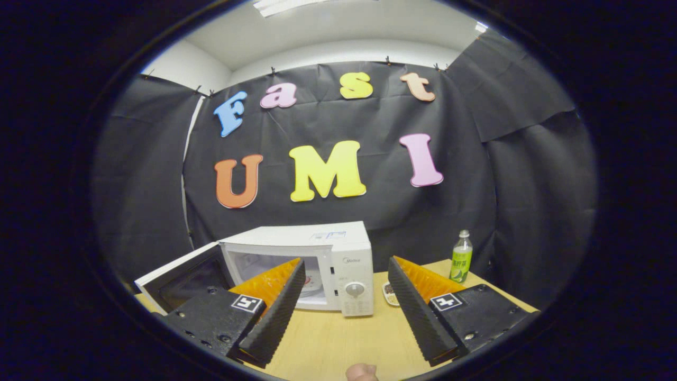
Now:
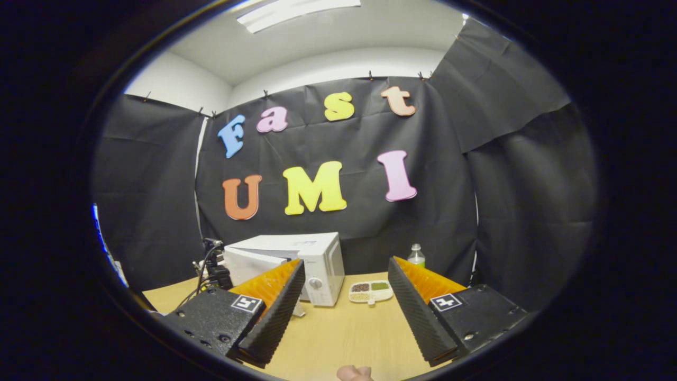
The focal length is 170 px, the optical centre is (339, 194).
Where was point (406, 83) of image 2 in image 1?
[424, 72]
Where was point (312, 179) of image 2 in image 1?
[325, 159]
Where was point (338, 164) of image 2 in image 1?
[356, 144]
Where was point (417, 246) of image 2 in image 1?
[465, 233]
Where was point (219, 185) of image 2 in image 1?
[210, 167]
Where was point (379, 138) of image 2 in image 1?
[400, 121]
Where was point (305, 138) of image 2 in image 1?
[317, 115]
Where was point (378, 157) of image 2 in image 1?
[401, 140]
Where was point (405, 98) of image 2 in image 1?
[424, 85]
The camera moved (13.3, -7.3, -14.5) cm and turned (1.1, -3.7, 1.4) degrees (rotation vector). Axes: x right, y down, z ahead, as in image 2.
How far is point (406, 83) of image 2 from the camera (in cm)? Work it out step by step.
Same point in image 1: (424, 72)
Lens distortion: too large to triangulate
Depth ~ 88.7 cm
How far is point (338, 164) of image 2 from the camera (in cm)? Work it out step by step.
Same point in image 1: (356, 144)
Lens distortion: too large to triangulate
Depth ~ 92.5 cm
